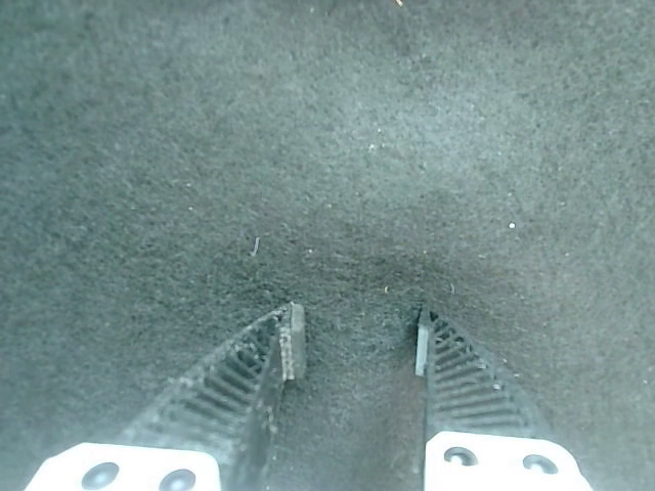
Can you tell how far the point at [513, 415] is from the camera?
Answer: 89 millimeters
So how far away from us is the point at [224, 77] in this picture?
Answer: 133 millimeters
Answer this for the image: the point at [531, 423] closer to the camera than the point at [566, 240]? Write 1 for yes and 0 for no.
Answer: 1
What distance separates the point at [579, 404] from the camera?
Answer: 156 millimeters
Estimate depth: the point at [365, 162].
Answer: 141 millimeters
From this vantage point, how far off is the point at [631, 222]?
Answer: 149 millimeters
